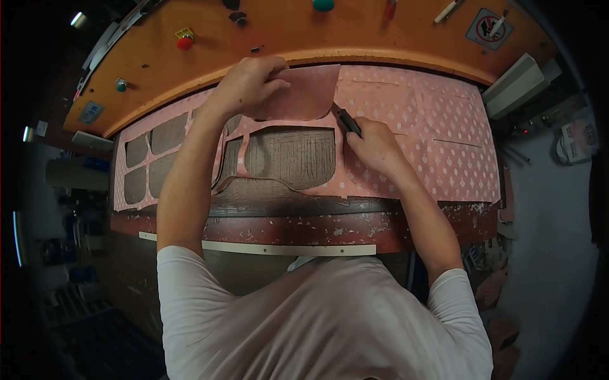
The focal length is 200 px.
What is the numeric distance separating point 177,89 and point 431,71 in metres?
0.752

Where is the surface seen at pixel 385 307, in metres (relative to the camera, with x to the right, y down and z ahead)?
(0.101, 0.141, 0.211)

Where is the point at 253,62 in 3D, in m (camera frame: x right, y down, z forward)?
(-0.073, -0.184, 0.206)

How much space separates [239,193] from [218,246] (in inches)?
6.72

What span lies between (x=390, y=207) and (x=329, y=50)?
40.8 centimetres

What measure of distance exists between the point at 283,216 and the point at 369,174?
0.219m

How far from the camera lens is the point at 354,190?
1.326 feet

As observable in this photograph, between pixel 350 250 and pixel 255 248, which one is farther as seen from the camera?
pixel 255 248

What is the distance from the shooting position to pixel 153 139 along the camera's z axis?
51.3 centimetres

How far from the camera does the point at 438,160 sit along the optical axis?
14.94 inches

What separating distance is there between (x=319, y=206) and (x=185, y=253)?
28.9 centimetres

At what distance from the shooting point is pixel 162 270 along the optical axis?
203 millimetres

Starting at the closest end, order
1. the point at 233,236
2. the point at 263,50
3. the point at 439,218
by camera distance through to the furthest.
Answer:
the point at 439,218 → the point at 263,50 → the point at 233,236

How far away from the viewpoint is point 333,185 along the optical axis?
0.410m

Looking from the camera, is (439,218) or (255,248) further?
(255,248)

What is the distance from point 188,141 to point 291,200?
0.264 metres

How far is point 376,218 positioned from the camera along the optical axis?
1.393 feet

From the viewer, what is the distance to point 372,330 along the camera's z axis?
0.178 metres

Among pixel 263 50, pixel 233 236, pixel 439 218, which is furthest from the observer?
pixel 233 236

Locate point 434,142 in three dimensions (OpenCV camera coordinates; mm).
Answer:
(301, -136, 383)

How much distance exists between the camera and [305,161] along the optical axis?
1.403 feet

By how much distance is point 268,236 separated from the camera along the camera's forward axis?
463mm

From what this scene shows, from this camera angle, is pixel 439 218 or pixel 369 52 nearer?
pixel 439 218
